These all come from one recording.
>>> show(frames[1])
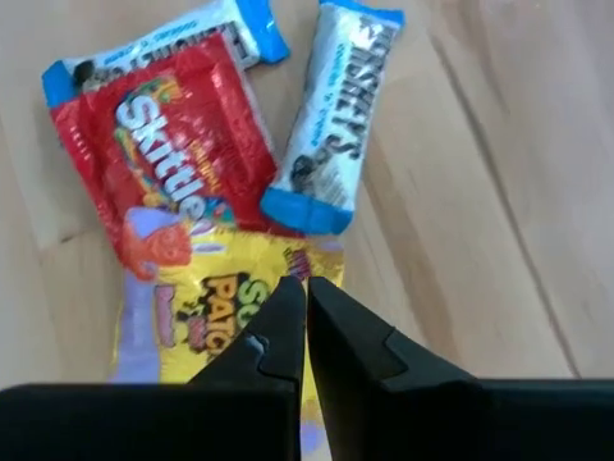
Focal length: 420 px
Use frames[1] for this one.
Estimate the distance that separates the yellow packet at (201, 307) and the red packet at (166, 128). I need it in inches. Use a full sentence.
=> distance from the yellow packet at (201, 307) to the red packet at (166, 128) is roughly 2.6 inches
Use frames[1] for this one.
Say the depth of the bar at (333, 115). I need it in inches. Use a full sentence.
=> Seen from the camera, the bar at (333, 115) lies at a depth of 5.6 inches.
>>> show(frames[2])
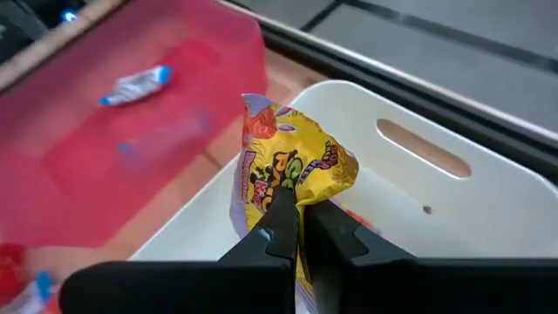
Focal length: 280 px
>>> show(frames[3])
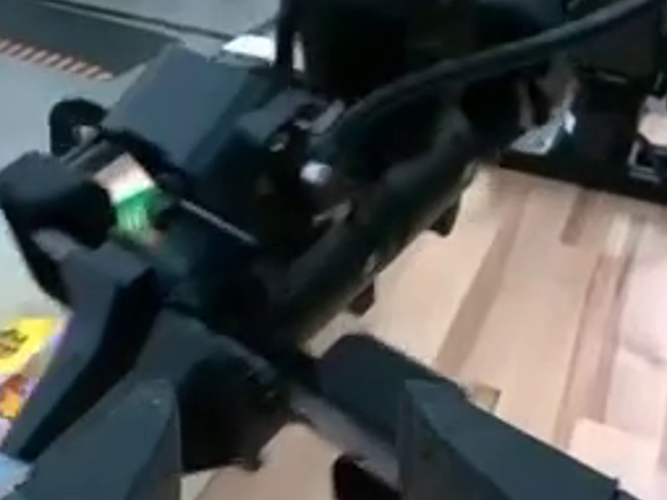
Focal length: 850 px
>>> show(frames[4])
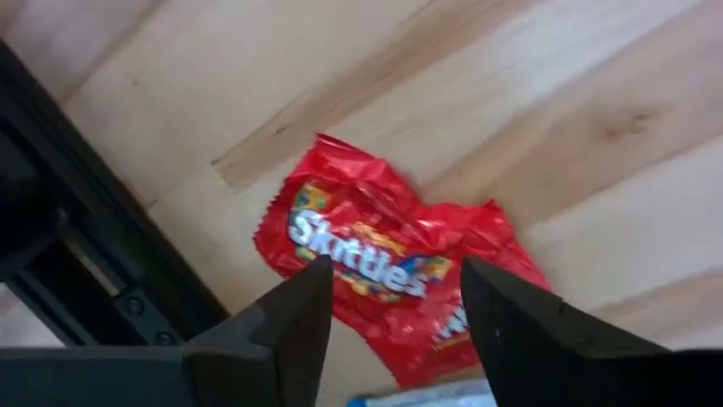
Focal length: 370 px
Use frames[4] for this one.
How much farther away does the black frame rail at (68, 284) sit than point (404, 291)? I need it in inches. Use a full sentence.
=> Subtracting the depth of point (404, 291) from that of the black frame rail at (68, 284) gives 1.2 inches.
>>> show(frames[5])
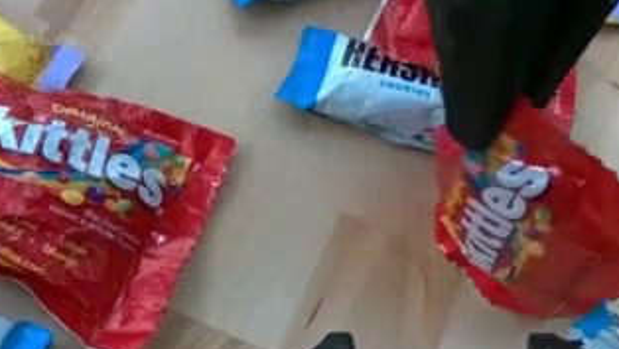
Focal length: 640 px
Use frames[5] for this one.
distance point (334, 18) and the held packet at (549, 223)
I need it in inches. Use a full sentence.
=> A string stretched from point (334, 18) to the held packet at (549, 223) would measure 4.5 inches.
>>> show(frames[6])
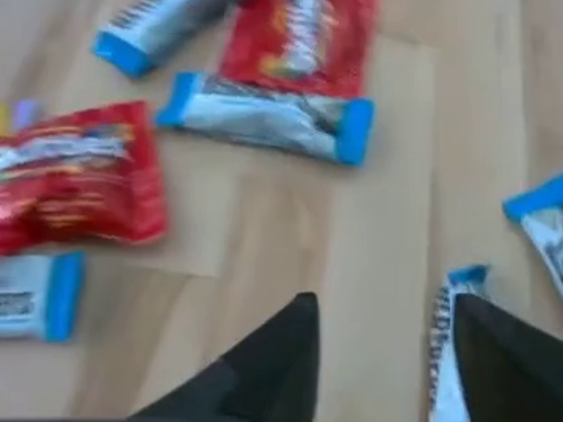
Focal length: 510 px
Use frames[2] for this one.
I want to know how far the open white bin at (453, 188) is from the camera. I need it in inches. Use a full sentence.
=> The distance from the camera to the open white bin at (453, 188) is 6.2 inches.
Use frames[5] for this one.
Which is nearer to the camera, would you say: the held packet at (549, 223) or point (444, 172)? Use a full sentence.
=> Looking at the held packet at (549, 223) and point (444, 172), what sits nearer the lens is the held packet at (549, 223).
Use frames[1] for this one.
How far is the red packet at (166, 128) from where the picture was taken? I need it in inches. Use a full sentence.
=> The red packet at (166, 128) has a depth from the camera of 5.7 inches.
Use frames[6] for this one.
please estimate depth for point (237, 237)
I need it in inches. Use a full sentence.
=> The distance between the lens and point (237, 237) is 8.6 inches.
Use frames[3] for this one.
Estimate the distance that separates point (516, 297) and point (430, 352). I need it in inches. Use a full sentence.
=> The actual distance between point (516, 297) and point (430, 352) is close to 3.6 inches.
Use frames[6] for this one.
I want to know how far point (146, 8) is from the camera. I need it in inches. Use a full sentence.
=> The camera sees point (146, 8) at a depth of 9.8 inches.
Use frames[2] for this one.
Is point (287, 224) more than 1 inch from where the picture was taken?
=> Yep.
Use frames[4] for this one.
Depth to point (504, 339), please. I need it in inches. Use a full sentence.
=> The depth of point (504, 339) is 3.1 inches.
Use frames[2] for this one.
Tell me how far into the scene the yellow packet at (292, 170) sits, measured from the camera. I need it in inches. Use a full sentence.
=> The yellow packet at (292, 170) appears at a camera distance of 4.3 inches.
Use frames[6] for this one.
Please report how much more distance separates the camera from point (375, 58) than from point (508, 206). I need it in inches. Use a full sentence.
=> The additional distance from the camera to point (375, 58), beyond point (508, 206), is 1.4 inches.
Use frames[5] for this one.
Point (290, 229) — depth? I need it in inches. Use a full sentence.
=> Relative to the camera, point (290, 229) sits at a depth of 7.6 inches.
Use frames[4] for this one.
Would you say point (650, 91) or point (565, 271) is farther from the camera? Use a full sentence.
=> Between point (650, 91) and point (565, 271), the greater distance from the camera belongs to point (565, 271).
